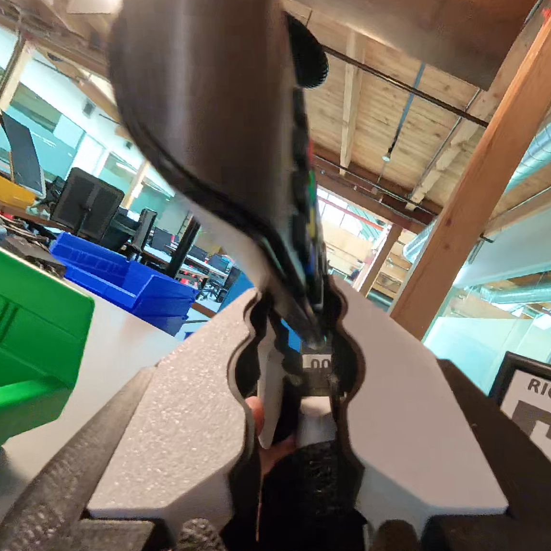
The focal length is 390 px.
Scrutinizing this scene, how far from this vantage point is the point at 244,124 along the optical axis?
71 mm

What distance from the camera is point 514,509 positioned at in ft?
0.183

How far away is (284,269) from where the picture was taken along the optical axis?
91mm

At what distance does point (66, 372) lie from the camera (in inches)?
9.33

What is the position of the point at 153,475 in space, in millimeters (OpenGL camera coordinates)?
(-22, -36, -66)

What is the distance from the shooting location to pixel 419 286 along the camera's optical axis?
1.706m

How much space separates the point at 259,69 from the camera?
73mm

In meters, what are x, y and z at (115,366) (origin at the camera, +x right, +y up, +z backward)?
(-0.177, -0.106, -0.430)

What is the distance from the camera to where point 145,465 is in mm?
68

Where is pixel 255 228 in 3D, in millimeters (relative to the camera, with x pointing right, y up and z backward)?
(-4, 8, -74)

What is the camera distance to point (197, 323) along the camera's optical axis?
1588 mm

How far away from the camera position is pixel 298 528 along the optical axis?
0.141 meters
